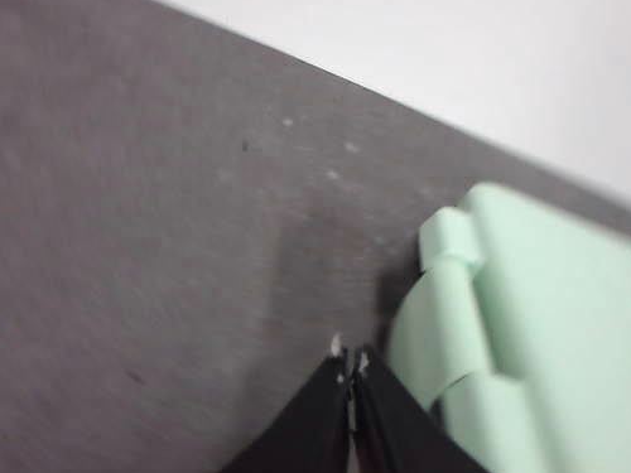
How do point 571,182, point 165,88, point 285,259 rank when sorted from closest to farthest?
point 285,259, point 165,88, point 571,182

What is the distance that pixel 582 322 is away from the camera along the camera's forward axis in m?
0.26

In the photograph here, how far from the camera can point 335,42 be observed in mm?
690

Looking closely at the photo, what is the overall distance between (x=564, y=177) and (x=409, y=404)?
0.73 m

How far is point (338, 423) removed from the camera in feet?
0.32

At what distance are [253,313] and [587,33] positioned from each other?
580 mm

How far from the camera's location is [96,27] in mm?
524

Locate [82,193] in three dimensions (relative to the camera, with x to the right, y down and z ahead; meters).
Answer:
(-0.131, -0.024, 0.334)

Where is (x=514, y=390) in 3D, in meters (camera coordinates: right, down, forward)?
(0.075, 0.058, 0.214)

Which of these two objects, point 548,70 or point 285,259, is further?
point 548,70

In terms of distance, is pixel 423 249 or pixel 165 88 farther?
pixel 165 88

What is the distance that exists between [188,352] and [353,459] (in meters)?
0.09

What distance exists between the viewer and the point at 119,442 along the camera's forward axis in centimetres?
22.7

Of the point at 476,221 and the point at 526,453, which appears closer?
the point at 526,453

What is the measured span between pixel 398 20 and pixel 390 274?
40.0 centimetres

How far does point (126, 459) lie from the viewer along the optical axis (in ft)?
0.73

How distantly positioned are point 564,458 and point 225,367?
0.15 m

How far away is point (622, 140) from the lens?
0.73m

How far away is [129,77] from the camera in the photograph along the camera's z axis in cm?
46.8

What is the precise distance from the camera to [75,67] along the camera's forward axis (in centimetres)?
44.7

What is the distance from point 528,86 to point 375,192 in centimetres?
34.2

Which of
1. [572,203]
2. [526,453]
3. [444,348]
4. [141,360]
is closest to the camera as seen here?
[526,453]

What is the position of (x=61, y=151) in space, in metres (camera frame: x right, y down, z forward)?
(-0.152, -0.051, 0.356)
